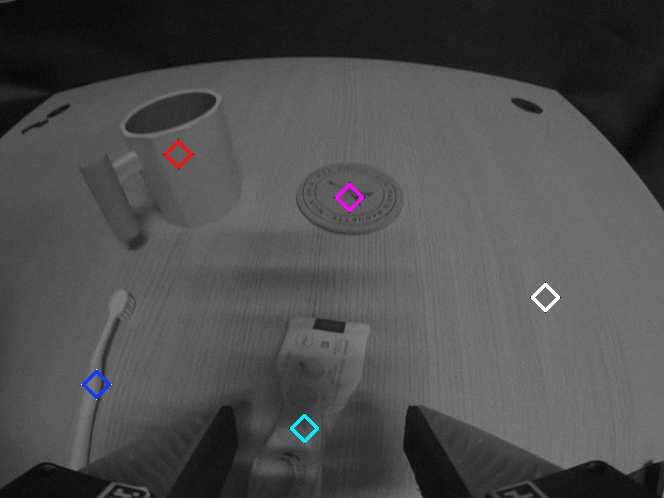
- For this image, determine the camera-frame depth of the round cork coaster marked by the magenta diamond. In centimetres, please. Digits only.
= 28.6
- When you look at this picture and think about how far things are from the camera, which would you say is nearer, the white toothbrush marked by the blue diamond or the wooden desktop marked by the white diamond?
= white toothbrush
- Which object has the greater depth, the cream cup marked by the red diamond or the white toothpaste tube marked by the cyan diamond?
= cream cup
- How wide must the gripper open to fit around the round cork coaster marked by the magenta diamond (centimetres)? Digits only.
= 8.8
